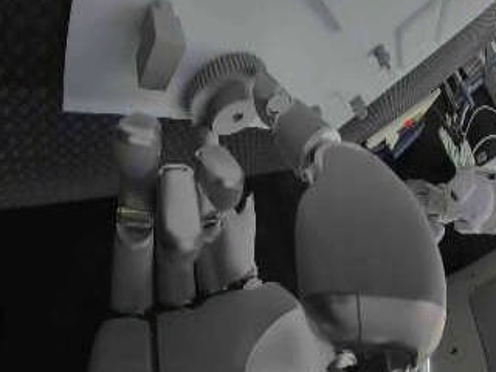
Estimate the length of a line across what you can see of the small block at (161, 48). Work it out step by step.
True size: about 2.9 cm
Opposite edges: (155, 89), (168, 2)
Size in pixels = sqrt((168 - 155)^2 + (89 - 2)^2) = 88 px
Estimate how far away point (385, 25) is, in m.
0.149
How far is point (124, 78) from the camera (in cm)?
9.3
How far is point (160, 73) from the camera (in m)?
0.071
